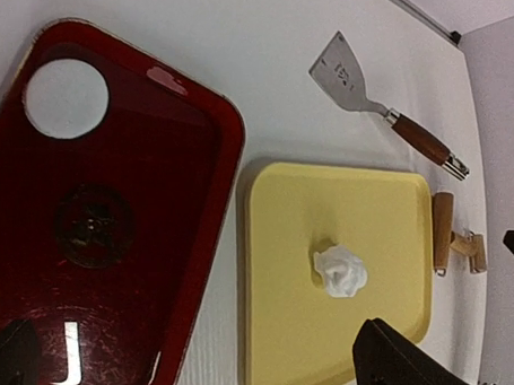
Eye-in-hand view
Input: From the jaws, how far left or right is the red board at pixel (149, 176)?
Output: left by 3.7 centimeters
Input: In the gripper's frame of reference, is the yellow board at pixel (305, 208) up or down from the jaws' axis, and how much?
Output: down by 10.8 centimeters
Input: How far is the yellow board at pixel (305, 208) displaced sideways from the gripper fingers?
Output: right by 9.3 centimeters
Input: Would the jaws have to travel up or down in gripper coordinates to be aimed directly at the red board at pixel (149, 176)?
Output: down
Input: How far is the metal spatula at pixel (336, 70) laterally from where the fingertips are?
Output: right by 14.5 centimeters
